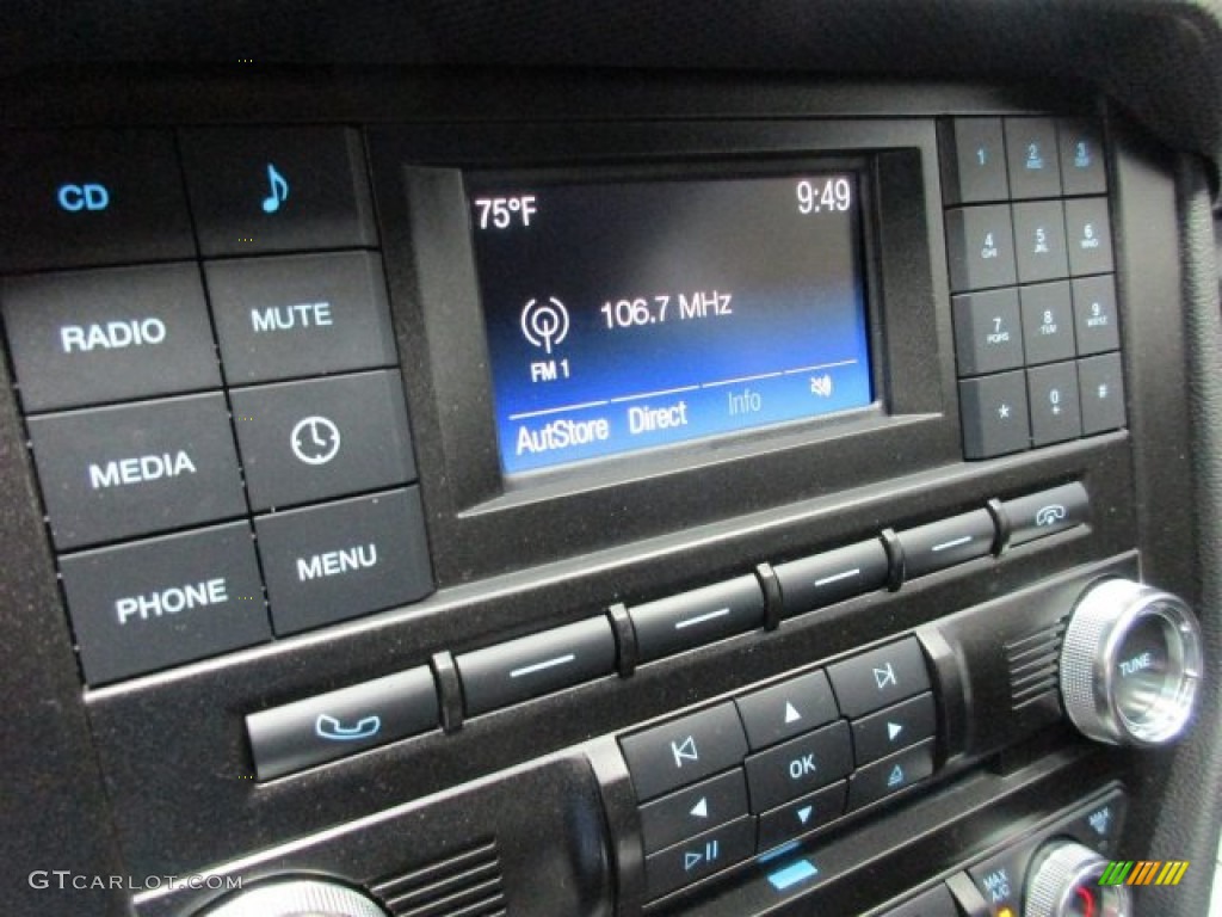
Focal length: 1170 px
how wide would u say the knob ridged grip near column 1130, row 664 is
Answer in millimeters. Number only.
39

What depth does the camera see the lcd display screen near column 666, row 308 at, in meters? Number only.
0.230

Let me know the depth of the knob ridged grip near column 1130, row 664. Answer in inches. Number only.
11.2

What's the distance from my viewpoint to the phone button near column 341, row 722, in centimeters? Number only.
19.6

